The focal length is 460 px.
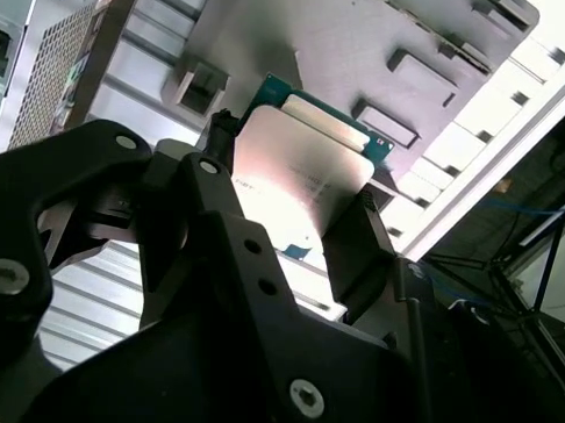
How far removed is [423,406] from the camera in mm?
78

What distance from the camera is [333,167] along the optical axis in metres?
0.160

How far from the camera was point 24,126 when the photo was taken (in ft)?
0.812

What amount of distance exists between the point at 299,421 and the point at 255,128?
0.349 feet

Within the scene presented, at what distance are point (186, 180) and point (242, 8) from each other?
260 millimetres

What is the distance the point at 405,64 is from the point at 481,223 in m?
1.240

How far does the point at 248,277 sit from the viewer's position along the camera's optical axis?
82 millimetres

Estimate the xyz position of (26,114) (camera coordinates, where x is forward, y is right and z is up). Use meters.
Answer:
(0.238, -0.139, 0.053)

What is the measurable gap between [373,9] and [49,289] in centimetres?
32.7

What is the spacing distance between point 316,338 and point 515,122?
38.3cm

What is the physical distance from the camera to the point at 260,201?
159 mm

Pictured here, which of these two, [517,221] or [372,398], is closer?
[372,398]

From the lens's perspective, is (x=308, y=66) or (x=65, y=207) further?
(x=308, y=66)

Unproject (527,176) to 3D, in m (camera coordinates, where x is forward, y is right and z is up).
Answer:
(1.388, 0.708, 0.103)

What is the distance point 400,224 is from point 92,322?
13.00 inches

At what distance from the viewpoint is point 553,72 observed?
14.96 inches

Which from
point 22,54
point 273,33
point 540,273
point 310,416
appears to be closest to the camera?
point 310,416

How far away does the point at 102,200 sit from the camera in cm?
10.7

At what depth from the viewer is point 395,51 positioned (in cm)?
35.4

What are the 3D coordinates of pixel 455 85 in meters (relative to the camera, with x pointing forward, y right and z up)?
(0.365, 0.133, 0.098)

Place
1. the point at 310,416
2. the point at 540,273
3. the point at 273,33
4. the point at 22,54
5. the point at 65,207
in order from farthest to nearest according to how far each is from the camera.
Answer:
the point at 540,273 → the point at 273,33 → the point at 22,54 → the point at 65,207 → the point at 310,416

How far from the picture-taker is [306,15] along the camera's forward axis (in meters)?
0.335

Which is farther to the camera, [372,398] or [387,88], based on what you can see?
[387,88]
